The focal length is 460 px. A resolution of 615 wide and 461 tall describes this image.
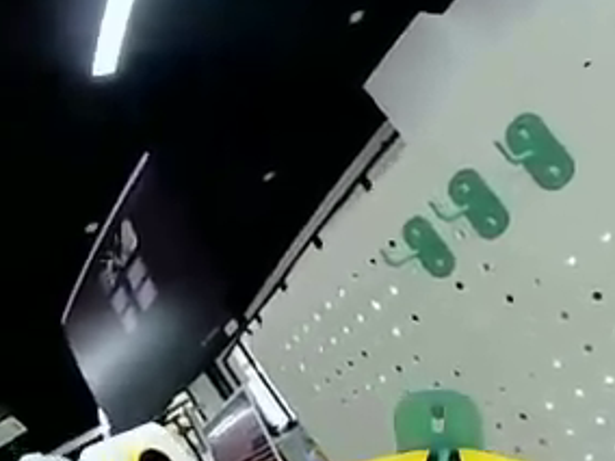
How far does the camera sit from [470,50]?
2564 millimetres

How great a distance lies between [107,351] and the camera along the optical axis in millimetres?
937

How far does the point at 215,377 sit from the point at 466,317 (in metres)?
0.750

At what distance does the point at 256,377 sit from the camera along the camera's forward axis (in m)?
6.158

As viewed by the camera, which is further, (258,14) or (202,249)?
(258,14)

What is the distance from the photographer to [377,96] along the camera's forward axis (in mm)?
3106

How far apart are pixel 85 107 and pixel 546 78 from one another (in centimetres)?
262.3

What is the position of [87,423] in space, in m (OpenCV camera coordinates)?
(-2.877, 2.268, 4.872)

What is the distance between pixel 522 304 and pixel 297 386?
30.5 centimetres

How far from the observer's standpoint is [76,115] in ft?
7.724

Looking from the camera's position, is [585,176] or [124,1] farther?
[124,1]

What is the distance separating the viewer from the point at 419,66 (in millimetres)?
2823

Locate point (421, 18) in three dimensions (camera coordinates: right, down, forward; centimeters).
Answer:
(69.4, -143.6, 278.1)

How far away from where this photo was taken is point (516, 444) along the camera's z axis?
288mm

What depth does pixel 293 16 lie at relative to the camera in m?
2.566

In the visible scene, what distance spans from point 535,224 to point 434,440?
0.539 feet

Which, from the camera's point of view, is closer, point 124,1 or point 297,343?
point 297,343

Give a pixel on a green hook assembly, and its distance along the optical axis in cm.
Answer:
[436,423], 11.8 cm
